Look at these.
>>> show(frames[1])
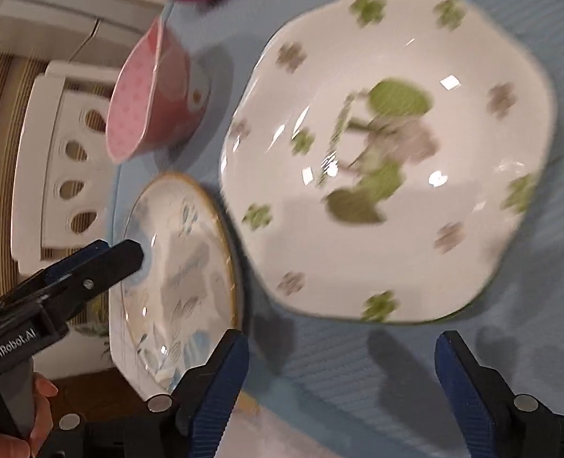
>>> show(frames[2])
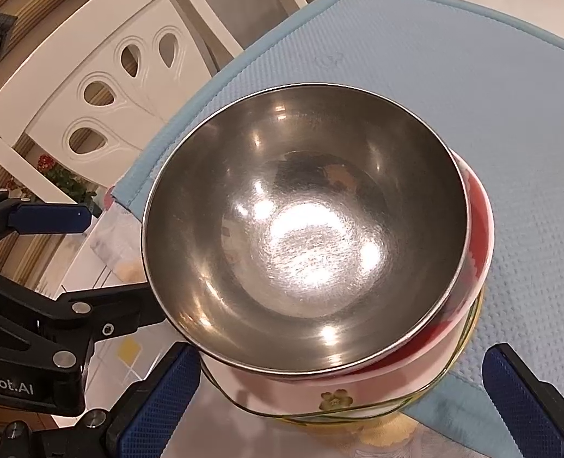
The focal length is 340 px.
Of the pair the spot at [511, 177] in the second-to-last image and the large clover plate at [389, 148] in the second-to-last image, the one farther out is the large clover plate at [389, 148] in the second-to-last image.
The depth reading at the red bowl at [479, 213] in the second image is 104 mm.
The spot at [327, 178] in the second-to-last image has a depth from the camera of 189 mm.
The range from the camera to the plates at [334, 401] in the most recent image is 132 mm.
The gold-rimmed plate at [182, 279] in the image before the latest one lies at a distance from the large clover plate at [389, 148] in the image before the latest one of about 197 mm.
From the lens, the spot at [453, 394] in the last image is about 152 mm away.
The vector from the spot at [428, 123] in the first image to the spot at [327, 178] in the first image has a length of 65 mm.
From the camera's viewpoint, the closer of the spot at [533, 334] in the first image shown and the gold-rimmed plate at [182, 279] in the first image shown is the spot at [533, 334] in the first image shown.
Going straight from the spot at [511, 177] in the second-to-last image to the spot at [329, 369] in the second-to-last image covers 146 mm.
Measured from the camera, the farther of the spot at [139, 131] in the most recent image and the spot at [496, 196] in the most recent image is the spot at [139, 131] in the most recent image.
